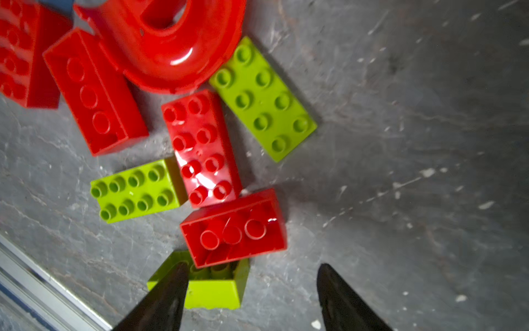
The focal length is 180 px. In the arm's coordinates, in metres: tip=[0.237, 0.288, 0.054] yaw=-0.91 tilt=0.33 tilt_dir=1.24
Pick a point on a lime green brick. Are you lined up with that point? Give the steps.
Lime green brick: pixel (211, 286)
Where the gripper would land: (258, 243)
Offset right in the picture ≈ -0.030 m
Offset up in the picture ≈ -0.029 m
Picture right, in the arm's axes = (cos(yaw), sin(yaw)) = (cos(-0.91), sin(-0.91)) = (0.614, -0.790)
Picture up, in the arm's axes = (-sin(yaw), cos(yaw)) = (0.790, 0.614)
Move = offset right · picture right + offset up · picture up = -0.030 · (0.614, -0.790) + (-0.029) · (0.790, 0.614) = (-0.041, 0.006) m
New position = tip + move = (0.237, 0.288) + (-0.041, 0.006) = (0.196, 0.294) m
Length of the move = √((-0.041)² + 0.006²) = 0.041 m
Lined up (within 0.02 m)? 0.041 ≥ 0.02, so no
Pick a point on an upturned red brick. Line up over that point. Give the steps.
Upturned red brick: pixel (233, 232)
Where the gripper would land: (258, 243)
Offset right in the picture ≈ -0.016 m
Offset up in the picture ≈ 0.005 m
Picture right, in the arm's axes = (cos(yaw), sin(yaw)) = (cos(-0.91), sin(-0.91)) = (0.614, -0.790)
Picture up, in the arm's axes = (-sin(yaw), cos(yaw)) = (0.790, 0.614)
Move = offset right · picture right + offset up · picture up = -0.016 · (0.614, -0.790) + 0.005 · (0.790, 0.614) = (-0.006, 0.016) m
New position = tip + move = (0.237, 0.288) + (-0.006, 0.016) = (0.231, 0.304) m
Length of the move = √((-0.006)² + 0.016²) = 0.017 m
Lined up already (within 0.02 m)? 0.017 < 0.02, so yes
